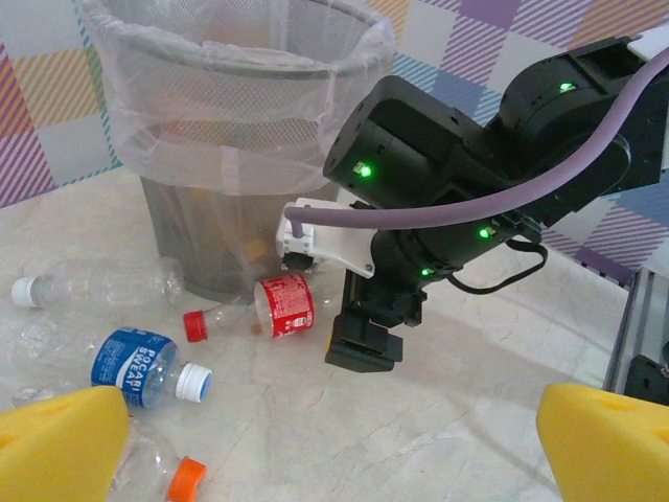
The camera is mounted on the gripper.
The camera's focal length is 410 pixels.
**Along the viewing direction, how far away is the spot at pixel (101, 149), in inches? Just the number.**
24.2

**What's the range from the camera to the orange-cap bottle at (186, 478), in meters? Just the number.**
0.303

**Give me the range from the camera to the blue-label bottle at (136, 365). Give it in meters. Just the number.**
0.338

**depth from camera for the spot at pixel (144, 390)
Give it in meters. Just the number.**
0.339

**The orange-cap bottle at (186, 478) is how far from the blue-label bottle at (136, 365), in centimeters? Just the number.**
9.9

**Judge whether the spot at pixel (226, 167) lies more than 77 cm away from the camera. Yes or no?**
no

